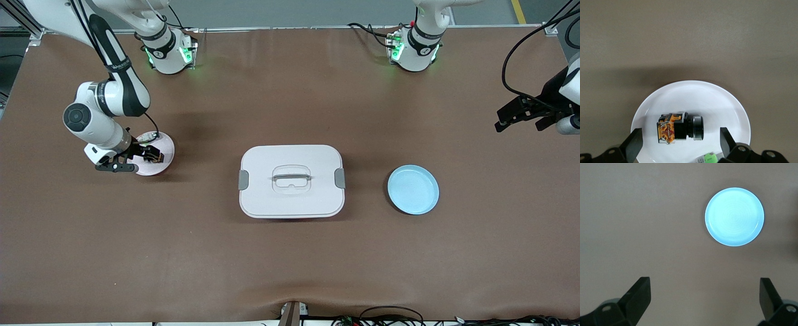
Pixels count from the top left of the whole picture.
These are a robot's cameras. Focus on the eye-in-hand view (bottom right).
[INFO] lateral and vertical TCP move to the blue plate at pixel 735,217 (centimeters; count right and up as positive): [6.8, 2.7]
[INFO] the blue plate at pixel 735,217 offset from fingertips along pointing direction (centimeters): 43.9
